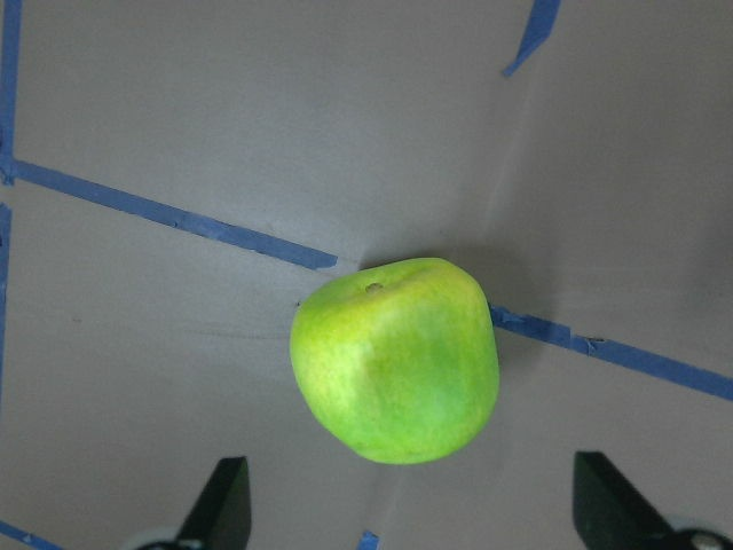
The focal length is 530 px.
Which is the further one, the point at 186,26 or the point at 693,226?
the point at 186,26

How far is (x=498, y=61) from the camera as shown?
0.21 metres

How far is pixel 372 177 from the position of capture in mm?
237

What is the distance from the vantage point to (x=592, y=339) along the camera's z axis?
233 millimetres

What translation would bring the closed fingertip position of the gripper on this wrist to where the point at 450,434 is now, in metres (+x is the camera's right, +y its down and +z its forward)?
(0.017, -0.001, 0.028)

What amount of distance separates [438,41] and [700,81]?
0.334 ft

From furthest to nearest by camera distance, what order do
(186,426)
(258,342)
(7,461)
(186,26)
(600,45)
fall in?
1. (7,461)
2. (186,426)
3. (258,342)
4. (186,26)
5. (600,45)

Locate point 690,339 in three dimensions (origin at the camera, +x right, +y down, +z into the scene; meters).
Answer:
(0.136, 0.027, 0.225)

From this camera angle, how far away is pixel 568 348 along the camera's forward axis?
0.24 metres

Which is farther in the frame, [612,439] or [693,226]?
[612,439]

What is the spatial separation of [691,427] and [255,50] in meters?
0.25

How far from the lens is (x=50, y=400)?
30.8 centimetres

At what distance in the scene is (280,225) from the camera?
0.827ft

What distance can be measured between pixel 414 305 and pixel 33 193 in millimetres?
217

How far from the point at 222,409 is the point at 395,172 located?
0.15m

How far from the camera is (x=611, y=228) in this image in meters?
0.22

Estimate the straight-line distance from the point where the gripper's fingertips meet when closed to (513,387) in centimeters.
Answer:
10.3

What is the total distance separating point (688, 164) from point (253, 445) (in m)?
0.24

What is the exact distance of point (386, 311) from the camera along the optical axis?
18.7cm

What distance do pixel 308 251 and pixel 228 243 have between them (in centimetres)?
4.1

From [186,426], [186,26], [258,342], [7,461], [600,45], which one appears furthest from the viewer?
[7,461]

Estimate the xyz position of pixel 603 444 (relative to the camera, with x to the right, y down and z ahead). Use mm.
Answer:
(107, 77, 244)

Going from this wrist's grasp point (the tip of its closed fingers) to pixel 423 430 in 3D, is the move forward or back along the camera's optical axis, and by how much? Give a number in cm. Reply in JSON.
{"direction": "forward", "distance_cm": 2.6}

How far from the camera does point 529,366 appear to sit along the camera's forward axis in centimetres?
24.3

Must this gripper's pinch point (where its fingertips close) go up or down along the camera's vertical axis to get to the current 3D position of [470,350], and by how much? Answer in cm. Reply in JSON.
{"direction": "up", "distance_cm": 3.1}

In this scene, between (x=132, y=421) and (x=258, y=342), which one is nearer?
(x=258, y=342)

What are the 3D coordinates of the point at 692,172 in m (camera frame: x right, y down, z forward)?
(0.128, -0.041, 0.210)
